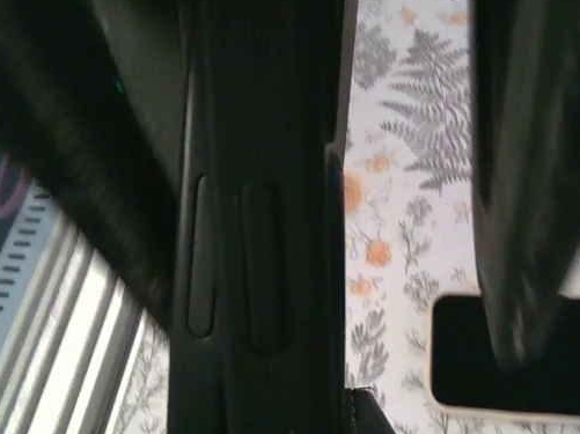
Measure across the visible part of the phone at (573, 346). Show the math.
True size ≈ 7.2 cm
Edges: (571, 423), (575, 299)
Size in pixels = √((575 - 571)² + (423 - 299)²) = 124 px
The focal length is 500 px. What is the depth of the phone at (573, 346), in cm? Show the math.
Distance from the camera = focal length · true size / size in pixels = 500 · 7.2 / 124 = 29.0 cm
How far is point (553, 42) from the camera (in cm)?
3.9
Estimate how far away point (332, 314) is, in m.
0.052
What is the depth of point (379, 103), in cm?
39.9
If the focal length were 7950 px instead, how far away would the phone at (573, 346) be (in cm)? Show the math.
Distance from the camera = focal length · true size / size in pixels = 7950 · 7.2 / 124 = 461.6 cm
